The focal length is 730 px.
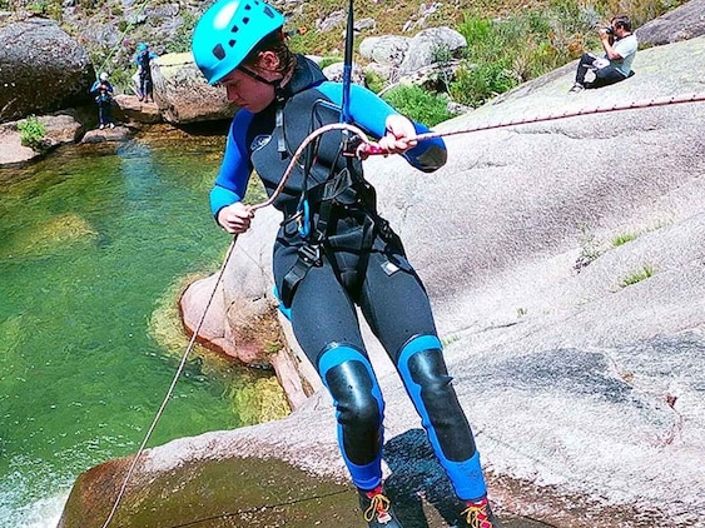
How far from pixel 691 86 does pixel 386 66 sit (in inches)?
562

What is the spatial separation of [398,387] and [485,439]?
1.34 meters

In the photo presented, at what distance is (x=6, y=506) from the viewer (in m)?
7.14

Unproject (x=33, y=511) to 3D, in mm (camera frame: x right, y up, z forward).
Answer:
(-3197, -2476, 7048)

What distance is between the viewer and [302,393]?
8.11m

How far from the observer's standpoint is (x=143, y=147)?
779 inches

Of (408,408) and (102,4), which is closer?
(408,408)

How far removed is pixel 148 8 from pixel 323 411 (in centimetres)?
5408

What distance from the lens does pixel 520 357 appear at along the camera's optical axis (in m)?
5.28

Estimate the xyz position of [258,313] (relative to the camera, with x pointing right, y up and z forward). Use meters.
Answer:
(-1.19, -0.63, 9.15)

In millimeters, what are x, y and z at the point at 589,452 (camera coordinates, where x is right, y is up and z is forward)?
(1247, -1001, 3938)

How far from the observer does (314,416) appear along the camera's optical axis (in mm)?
5185

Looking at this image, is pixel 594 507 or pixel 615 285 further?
pixel 615 285

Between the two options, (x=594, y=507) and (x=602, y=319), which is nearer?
(x=594, y=507)

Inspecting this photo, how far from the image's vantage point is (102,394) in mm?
8955

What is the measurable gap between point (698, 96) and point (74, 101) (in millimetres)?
21076

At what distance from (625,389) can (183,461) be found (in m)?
2.95

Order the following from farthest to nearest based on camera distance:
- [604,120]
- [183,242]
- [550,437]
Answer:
[183,242] > [604,120] > [550,437]

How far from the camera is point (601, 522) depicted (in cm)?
343

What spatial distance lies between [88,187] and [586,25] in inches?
476

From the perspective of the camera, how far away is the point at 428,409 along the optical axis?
317cm

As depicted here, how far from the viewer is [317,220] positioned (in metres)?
3.36

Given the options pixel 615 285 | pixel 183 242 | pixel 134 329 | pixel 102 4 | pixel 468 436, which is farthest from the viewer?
pixel 102 4
